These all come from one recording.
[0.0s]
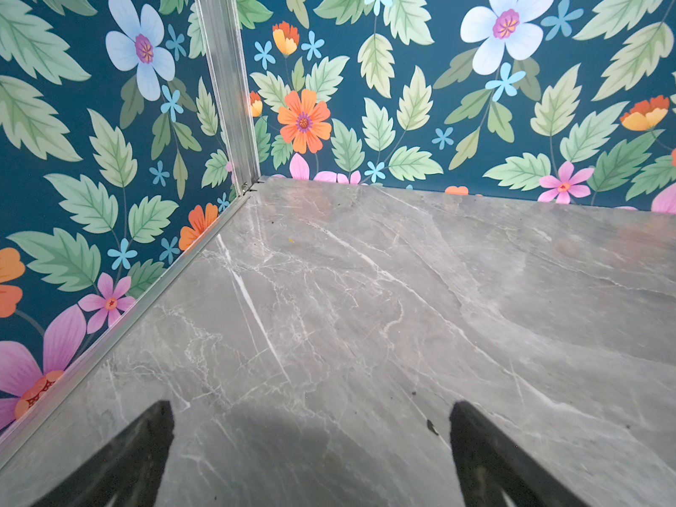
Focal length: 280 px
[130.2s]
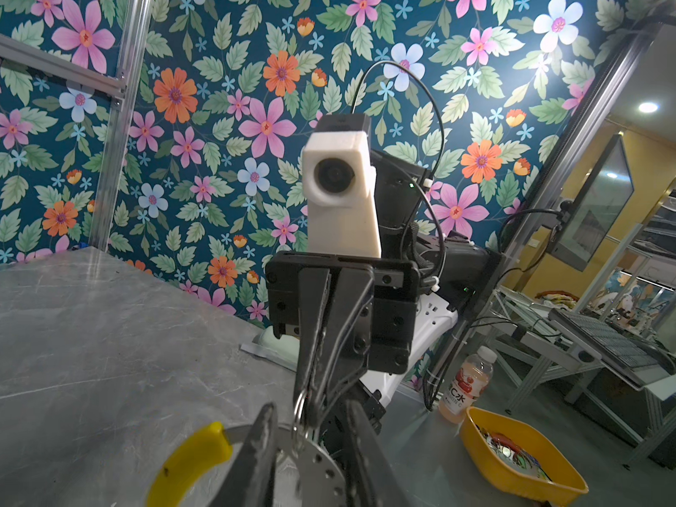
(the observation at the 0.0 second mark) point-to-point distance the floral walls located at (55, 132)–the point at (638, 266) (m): 0.55
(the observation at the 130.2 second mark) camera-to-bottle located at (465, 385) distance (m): 0.73
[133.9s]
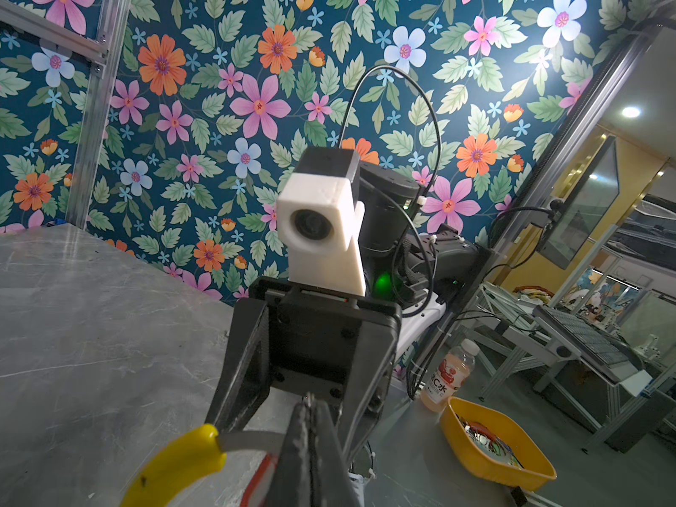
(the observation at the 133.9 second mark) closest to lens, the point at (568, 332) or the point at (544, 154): point at (568, 332)
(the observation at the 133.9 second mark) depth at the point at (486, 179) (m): 0.70
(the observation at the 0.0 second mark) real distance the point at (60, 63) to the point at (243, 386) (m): 0.29
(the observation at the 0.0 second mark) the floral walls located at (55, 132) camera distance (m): 0.22
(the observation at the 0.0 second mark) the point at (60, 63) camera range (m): 0.22
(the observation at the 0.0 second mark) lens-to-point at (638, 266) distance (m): 0.30
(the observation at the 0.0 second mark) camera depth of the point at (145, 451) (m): 0.07
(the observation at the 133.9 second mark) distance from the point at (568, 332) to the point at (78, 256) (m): 1.00
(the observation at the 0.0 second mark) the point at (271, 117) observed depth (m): 0.45
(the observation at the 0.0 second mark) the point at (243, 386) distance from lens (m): 0.19
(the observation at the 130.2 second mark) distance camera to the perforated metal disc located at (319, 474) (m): 0.07
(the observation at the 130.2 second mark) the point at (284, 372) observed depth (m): 0.64
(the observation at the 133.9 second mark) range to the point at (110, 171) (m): 0.70
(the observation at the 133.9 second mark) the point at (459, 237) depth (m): 0.43
